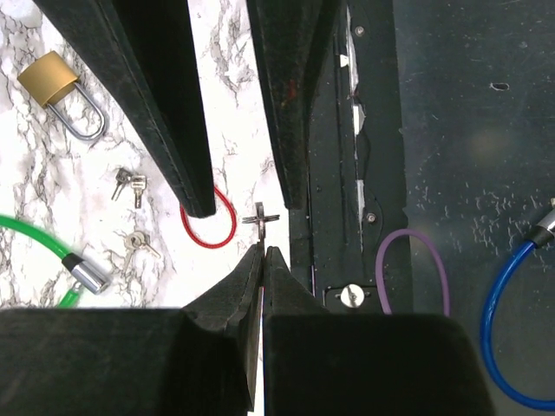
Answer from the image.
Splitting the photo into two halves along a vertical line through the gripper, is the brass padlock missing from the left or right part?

right

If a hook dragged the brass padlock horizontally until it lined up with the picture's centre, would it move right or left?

right

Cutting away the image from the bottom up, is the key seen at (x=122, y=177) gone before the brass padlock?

yes

